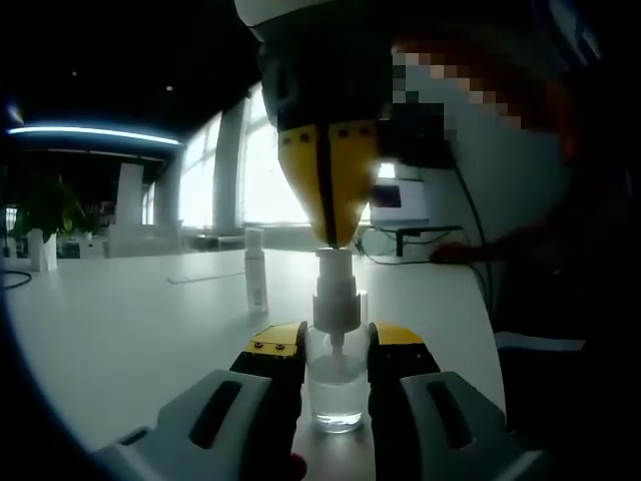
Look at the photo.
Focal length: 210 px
Under 50 millimeters from the camera, the spot at pixel (345, 233)? (yes/no) -> no
Measure the straight-line distance from the spot at pixel (236, 220) to the spot at pixel (206, 209). -> 926 millimeters
distance camera the spot at pixel (343, 312) -> I'd estimate 87 millimeters.
Please report how much more distance separates the camera from the spot at pixel (214, 294) than from the spot at pixel (359, 384). -> 271 millimeters farther.
Given the spot at pixel (206, 209) and the spot at pixel (230, 387), return the one closer to the camera. -> That would be the spot at pixel (230, 387).
